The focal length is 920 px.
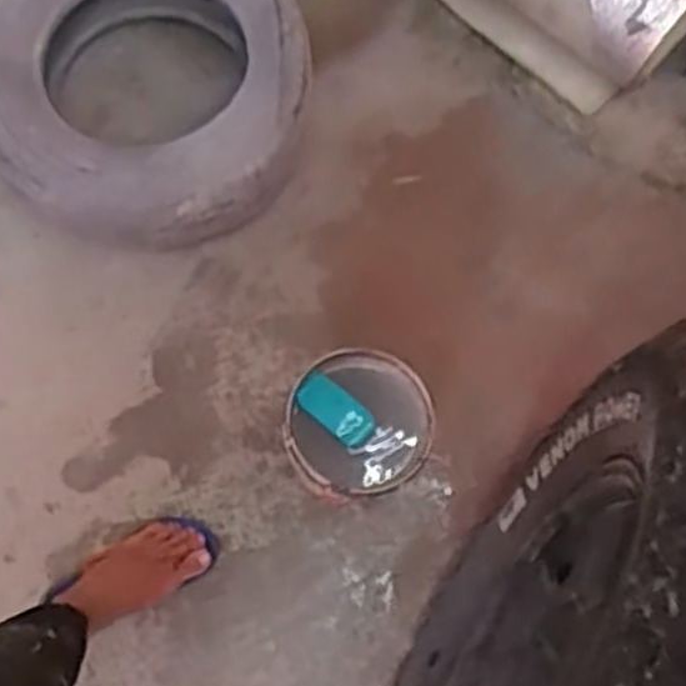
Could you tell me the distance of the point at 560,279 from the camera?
1.684 metres

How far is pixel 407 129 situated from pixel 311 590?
84.7cm

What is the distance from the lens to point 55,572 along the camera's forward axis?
1.392 metres

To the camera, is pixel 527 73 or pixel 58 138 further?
pixel 527 73

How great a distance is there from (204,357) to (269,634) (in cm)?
45.1

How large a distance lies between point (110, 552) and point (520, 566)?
0.593 m

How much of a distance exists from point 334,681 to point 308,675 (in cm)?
3.9

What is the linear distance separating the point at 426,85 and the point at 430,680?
1.048 m

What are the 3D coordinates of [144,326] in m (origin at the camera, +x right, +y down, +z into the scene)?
(-0.337, -0.027, 1.537)

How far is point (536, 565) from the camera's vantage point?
3.903ft

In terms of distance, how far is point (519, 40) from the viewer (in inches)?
69.09

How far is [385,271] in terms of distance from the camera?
1669 millimetres

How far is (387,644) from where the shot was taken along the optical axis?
55.57 inches

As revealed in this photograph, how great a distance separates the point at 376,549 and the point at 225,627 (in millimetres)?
260

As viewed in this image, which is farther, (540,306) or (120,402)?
(540,306)

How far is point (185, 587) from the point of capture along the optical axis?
1.409 metres

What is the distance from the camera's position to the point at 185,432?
1.495 metres

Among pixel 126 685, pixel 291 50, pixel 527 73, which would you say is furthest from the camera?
pixel 527 73

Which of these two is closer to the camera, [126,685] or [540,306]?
[126,685]

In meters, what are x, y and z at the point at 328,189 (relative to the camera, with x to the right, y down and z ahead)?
(-0.029, -0.280, 1.683)

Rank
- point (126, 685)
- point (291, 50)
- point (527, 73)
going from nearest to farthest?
1. point (126, 685)
2. point (291, 50)
3. point (527, 73)

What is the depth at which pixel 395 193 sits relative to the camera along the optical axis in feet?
5.583

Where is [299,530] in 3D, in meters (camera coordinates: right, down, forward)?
(-0.072, 0.298, 1.480)
